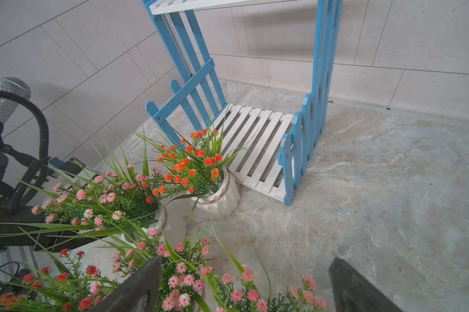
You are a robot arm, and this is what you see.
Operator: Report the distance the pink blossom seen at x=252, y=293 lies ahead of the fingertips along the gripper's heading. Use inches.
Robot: 1.3 in
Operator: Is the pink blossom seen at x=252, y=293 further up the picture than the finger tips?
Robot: no
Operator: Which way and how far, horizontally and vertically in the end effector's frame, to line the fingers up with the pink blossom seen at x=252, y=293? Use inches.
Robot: right: 0.2 in and down: 3.2 in
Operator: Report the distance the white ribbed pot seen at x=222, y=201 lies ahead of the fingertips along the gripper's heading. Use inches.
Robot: 7.9 in
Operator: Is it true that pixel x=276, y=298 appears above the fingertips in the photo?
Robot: no
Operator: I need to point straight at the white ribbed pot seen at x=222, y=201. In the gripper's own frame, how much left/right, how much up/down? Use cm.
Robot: left: 4.5 cm and down: 11.4 cm
